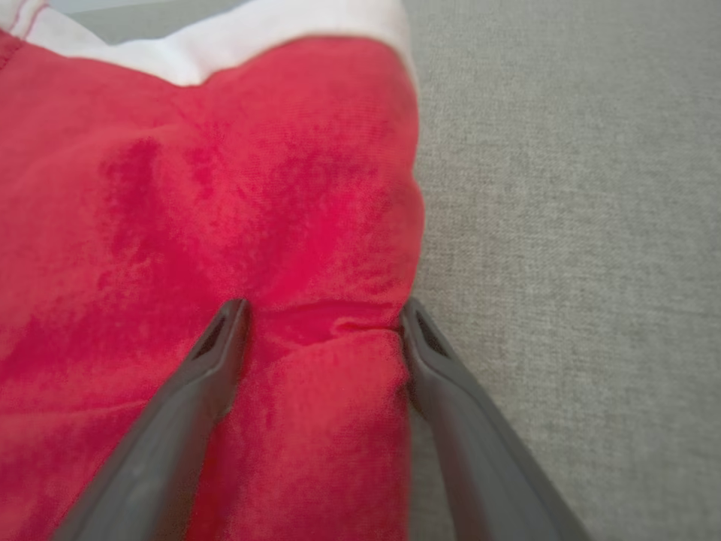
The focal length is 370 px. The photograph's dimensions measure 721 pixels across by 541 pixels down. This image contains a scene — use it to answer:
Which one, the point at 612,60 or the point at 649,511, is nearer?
the point at 649,511

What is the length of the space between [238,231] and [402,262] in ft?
0.149

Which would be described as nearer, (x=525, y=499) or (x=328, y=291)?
(x=525, y=499)

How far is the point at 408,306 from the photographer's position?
102 mm

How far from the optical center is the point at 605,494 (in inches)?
3.14

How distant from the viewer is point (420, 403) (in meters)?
0.088

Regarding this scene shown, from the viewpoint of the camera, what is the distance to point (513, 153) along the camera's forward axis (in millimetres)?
137

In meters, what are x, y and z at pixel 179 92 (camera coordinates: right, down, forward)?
(-0.059, -0.058, 0.120)

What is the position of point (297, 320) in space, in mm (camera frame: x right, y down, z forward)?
(-17, 14, 101)

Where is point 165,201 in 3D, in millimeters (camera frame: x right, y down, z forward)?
(-57, -20, 107)

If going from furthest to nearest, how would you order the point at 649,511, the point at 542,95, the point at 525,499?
the point at 542,95 → the point at 649,511 → the point at 525,499

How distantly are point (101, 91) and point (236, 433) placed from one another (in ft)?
0.386

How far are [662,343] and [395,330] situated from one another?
0.222 ft

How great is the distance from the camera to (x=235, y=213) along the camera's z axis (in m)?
0.101

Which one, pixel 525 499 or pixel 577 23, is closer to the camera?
pixel 525 499

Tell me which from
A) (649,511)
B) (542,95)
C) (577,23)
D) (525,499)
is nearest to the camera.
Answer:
(525,499)

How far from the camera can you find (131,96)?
11.8cm

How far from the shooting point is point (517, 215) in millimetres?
122

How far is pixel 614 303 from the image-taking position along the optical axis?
0.337 ft

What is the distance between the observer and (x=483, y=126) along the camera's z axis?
14.6 centimetres

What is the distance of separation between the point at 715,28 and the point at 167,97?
0.243m

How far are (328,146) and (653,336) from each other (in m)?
0.096

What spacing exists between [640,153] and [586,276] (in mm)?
57
